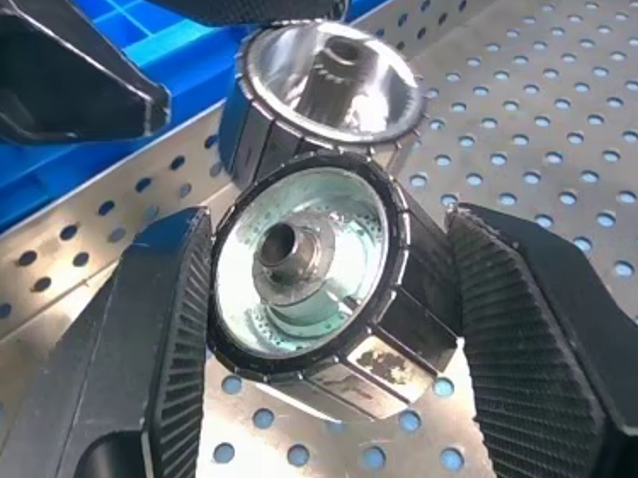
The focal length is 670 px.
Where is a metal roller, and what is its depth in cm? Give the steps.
Pixel: (317, 84)
Endpoints: (225, 110), (420, 90)
Size in pixels = √((420 - 225)² + (110 - 90)²) = 196 px
Actual size ≈ 3.0 cm
Depth = focal length × actual size / size in pixels = 670 × 3.0 / 196 = 10.3 cm
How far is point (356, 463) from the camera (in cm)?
18.7
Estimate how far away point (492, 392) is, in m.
0.079
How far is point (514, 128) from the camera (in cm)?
27.9
